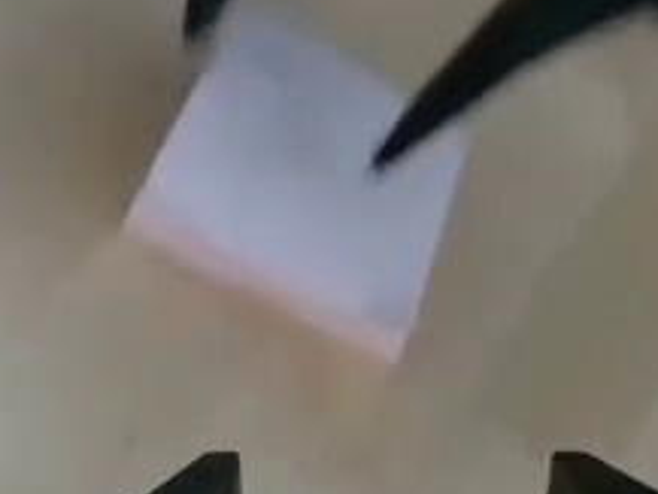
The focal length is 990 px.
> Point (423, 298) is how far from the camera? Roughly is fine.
It's about 27 cm away.
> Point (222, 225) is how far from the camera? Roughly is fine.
It's about 24 cm away.
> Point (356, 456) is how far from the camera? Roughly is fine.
It's about 24 cm away.
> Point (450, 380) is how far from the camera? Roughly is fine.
It's about 27 cm away.
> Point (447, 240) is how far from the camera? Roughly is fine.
It's about 29 cm away.
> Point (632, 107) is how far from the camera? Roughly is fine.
It's about 34 cm away.
